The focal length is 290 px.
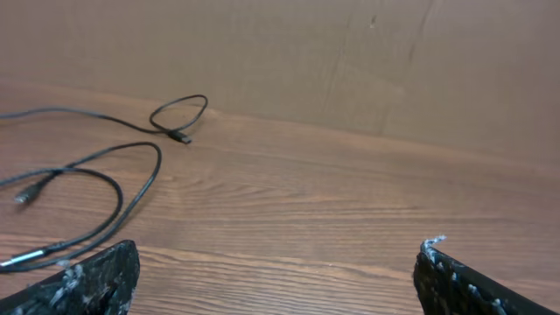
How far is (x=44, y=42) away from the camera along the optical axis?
0.532 metres

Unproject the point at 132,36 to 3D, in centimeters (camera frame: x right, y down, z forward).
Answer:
(-28.1, -23.0, 53.3)

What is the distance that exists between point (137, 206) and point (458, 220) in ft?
1.459

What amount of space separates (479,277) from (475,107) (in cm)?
70.3

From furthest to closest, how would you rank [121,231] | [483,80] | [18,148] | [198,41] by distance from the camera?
[483,80] > [198,41] > [18,148] > [121,231]

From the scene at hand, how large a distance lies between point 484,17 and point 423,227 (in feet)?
1.457

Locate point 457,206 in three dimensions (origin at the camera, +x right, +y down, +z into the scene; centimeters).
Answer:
(28.6, 7.9, 45.7)

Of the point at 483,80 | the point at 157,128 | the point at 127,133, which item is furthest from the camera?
the point at 483,80

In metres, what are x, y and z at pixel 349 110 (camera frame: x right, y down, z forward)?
(0.152, -0.104, 0.627)

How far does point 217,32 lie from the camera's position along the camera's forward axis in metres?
0.538

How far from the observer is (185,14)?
0.520 meters

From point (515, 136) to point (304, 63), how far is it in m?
0.550

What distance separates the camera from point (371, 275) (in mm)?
307

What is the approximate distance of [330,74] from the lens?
0.586 metres

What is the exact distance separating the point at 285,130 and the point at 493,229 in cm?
38.3

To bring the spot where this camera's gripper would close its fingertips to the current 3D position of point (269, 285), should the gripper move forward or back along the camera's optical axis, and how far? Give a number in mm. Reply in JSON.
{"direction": "forward", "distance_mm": 178}

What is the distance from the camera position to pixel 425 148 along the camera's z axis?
25.26 inches

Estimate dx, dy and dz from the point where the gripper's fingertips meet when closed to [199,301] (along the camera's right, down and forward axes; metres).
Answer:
(-0.070, 0.092, 0.152)

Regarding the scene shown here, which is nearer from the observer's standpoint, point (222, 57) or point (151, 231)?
point (151, 231)

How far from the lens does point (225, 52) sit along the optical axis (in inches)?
21.88

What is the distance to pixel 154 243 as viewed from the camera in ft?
0.950

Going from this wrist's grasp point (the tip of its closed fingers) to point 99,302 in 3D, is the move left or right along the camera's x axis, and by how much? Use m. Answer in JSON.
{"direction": "left", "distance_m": 0.049}

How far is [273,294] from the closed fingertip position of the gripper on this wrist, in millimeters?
195

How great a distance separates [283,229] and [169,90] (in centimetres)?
40.8

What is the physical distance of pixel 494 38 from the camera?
56.5cm

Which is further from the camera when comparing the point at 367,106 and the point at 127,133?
the point at 367,106

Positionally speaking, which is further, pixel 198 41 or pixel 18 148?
pixel 198 41
